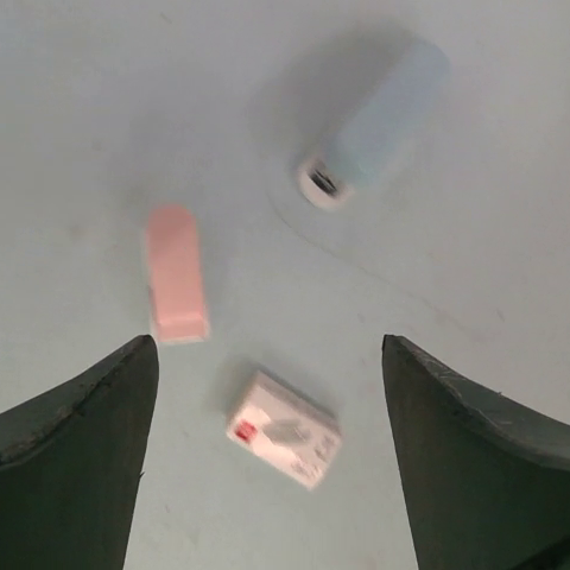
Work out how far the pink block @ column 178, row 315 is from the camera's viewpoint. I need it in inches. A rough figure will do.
9 in
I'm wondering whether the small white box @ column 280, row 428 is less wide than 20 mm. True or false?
False
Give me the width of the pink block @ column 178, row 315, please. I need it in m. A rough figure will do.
0.02 m
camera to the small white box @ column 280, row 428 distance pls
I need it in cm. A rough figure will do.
25 cm
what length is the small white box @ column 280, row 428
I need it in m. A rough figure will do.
0.05 m
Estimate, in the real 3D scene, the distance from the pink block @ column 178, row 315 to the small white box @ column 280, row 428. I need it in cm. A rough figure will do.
8 cm
